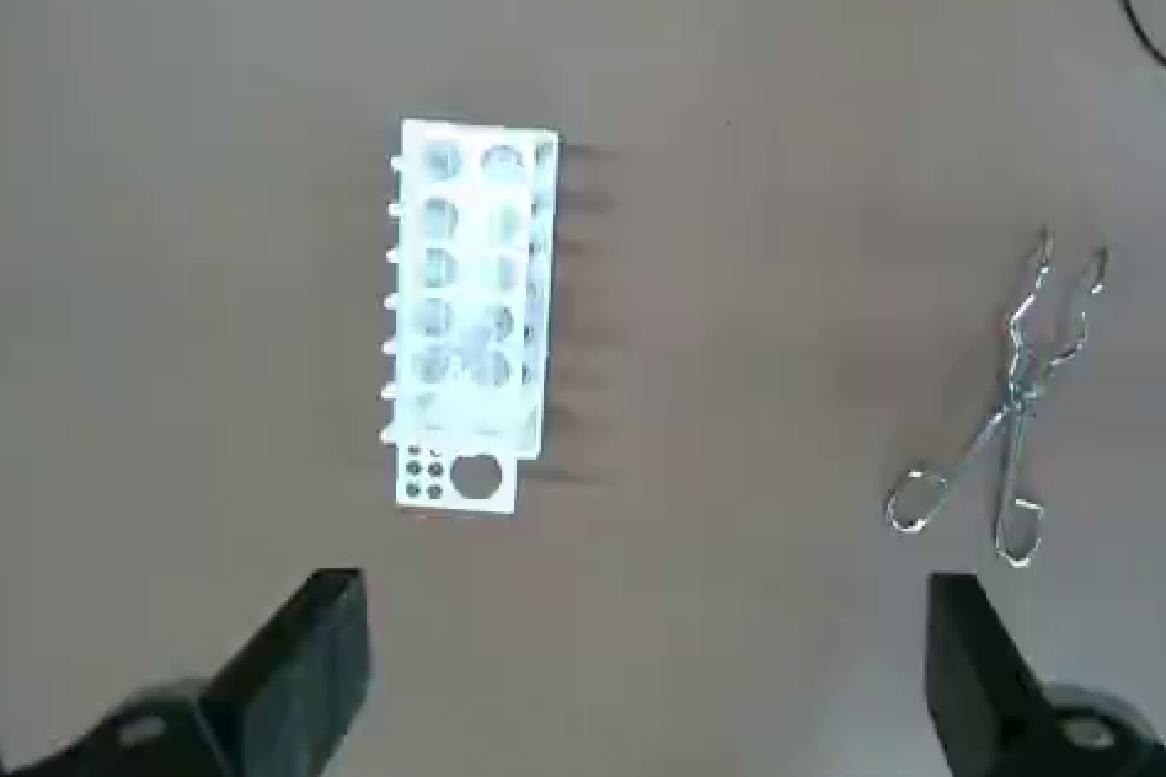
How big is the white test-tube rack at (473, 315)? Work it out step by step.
True size ~ 22.3 cm
Edges: (457, 509), (480, 126)
Apparent size = sqrt((480 - 457)**2 + (509 - 126)**2) = 384 px
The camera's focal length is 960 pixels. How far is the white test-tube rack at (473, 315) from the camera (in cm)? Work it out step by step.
Distance from the camera = focal length * true size / apparent size = 960 * 22.3 / 384 = 55.8 cm
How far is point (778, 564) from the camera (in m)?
0.670
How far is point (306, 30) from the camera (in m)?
0.606
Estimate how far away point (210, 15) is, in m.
0.604
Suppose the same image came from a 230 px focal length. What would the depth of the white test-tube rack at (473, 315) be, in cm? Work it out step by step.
Distance from the camera = focal length * true size / apparent size = 230 * 22.3 / 384 = 13.4 cm
